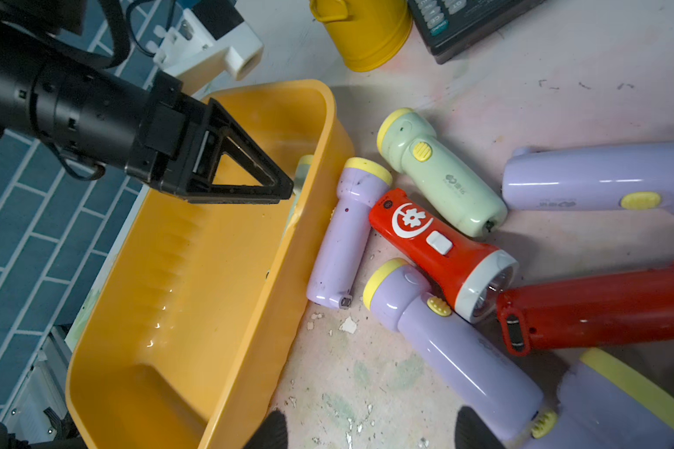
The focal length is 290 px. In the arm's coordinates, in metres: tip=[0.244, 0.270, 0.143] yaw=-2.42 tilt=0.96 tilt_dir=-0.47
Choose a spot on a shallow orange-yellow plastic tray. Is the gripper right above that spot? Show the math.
Shallow orange-yellow plastic tray: at (183, 349)
Spot straight below the gripper: (454, 403)
Error right in the picture: about -0.309 m
Error up in the picture: about 0.045 m
Picture right, in the arm's axes = (cos(yaw), sin(yaw)) = (cos(-2.42), sin(-2.42)) = (-0.751, -0.661)
Picture up, in the arm's axes = (-sin(yaw), cos(yaw)) = (0.661, -0.751)
Move = error right * picture right + error up * picture up = -0.309 * (-0.751, -0.661) + 0.045 * (0.661, -0.751) = (0.262, 0.170) m
New position = tip + move = (0.244, 0.270) + (0.262, 0.170) = (0.506, 0.440) m
Length of the move = sqrt(0.262^2 + 0.170^2) = 0.312 m
Lined up (within 0.02 m)? 0.312 >= 0.02, so no
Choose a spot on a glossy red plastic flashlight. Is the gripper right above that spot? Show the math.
Glossy red plastic flashlight: at (470, 267)
Spot straight below the gripper: (454, 403)
Error right in the picture: about 0.028 m
Error up in the picture: about 0.073 m
Picture right, in the arm's axes = (cos(yaw), sin(yaw)) = (cos(-2.42), sin(-2.42)) = (-0.751, -0.661)
Picture up, in the arm's axes = (-sin(yaw), cos(yaw)) = (0.661, -0.751)
Move = error right * picture right + error up * picture up = 0.028 * (-0.751, -0.661) + 0.073 * (0.661, -0.751) = (0.027, -0.073) m
New position = tip + move = (0.244, 0.270) + (0.027, -0.073) = (0.271, 0.197) m
Length of the move = sqrt(0.027^2 + (-0.073)^2) = 0.078 m
Lined up (within 0.02 m)? 0.078 >= 0.02, so no
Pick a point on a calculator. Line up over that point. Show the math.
Calculator: at (459, 11)
Spot straight below the gripper: (454, 403)
Error right in the picture: about 0.047 m
Error up in the picture: about 0.315 m
Picture right, in the arm's axes = (cos(yaw), sin(yaw)) = (cos(-2.42), sin(-2.42)) = (-0.751, -0.661)
Picture up, in the arm's axes = (-sin(yaw), cos(yaw)) = (0.661, -0.751)
Move = error right * picture right + error up * picture up = 0.047 * (-0.751, -0.661) + 0.315 * (0.661, -0.751) = (0.173, -0.268) m
New position = tip + move = (0.244, 0.270) + (0.173, -0.268) = (0.417, 0.002) m
Length of the move = sqrt(0.173^2 + (-0.268)^2) = 0.319 m
Lined up already (within 0.02 m)? 0.319 >= 0.02, so no
